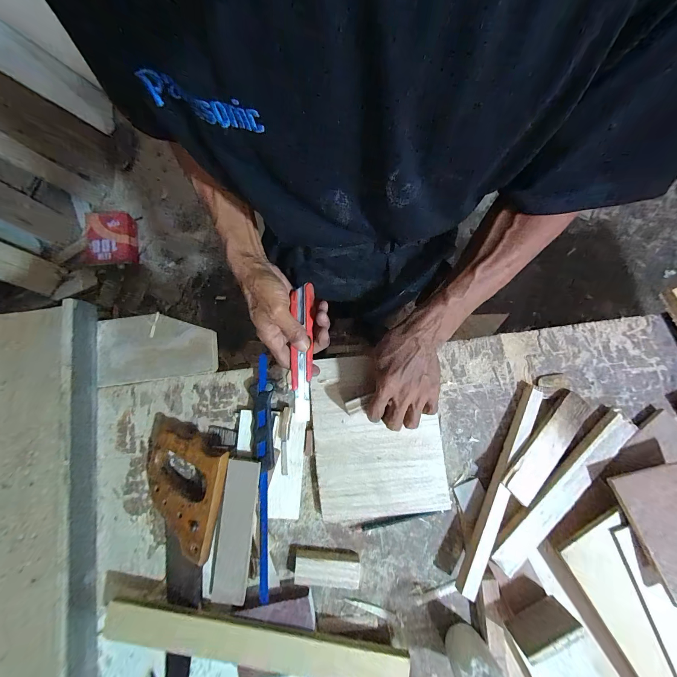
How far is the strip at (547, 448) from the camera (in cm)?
38.7
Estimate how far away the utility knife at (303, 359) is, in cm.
36.3
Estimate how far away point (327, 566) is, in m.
0.359
